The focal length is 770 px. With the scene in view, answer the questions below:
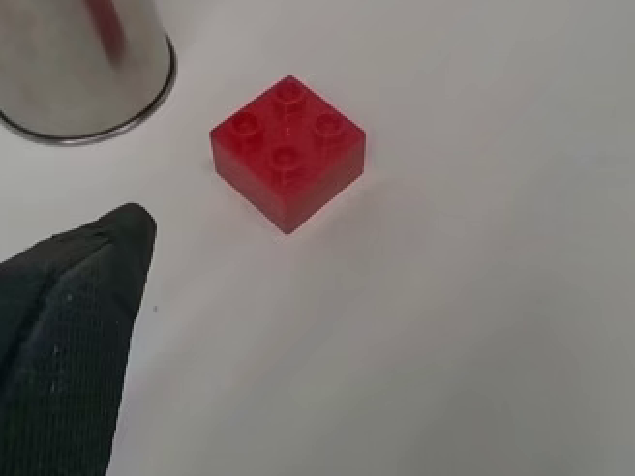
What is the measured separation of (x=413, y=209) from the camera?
219 mm

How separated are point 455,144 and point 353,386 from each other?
0.272ft

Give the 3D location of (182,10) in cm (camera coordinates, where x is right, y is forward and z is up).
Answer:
(-4.7, 26.1, 7.9)

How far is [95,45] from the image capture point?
0.215 m

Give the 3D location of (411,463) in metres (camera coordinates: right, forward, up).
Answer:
(0.021, 0.176, -0.051)

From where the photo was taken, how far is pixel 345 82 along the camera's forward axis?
0.244m

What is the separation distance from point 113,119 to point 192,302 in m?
0.068

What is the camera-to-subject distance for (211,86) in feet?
0.803

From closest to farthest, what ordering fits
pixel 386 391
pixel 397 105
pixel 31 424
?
pixel 31 424, pixel 386 391, pixel 397 105

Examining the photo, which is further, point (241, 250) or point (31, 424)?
point (241, 250)

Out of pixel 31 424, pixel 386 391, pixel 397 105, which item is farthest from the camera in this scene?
pixel 397 105

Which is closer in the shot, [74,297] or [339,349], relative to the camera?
[74,297]

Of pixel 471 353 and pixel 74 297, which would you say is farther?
pixel 471 353

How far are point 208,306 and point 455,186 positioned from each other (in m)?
0.079

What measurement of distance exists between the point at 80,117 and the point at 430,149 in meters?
0.106

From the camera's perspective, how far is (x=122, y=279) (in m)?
0.092

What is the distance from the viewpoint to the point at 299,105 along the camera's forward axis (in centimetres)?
21.6

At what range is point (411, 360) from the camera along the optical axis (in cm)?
19.4

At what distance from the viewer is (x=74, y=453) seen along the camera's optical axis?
0.251 feet

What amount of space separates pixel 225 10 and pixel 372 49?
5.4cm

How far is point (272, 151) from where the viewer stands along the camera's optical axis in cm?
20.8

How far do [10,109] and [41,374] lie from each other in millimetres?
180

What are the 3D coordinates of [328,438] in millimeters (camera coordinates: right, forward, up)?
(3, 183, -47)
